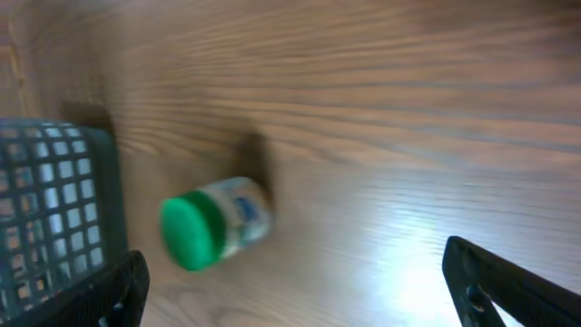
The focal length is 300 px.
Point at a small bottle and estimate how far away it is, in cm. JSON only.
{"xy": [216, 218], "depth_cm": 23.2}
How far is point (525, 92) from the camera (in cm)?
17.0
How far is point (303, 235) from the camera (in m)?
0.28
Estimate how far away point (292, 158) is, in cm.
27.1
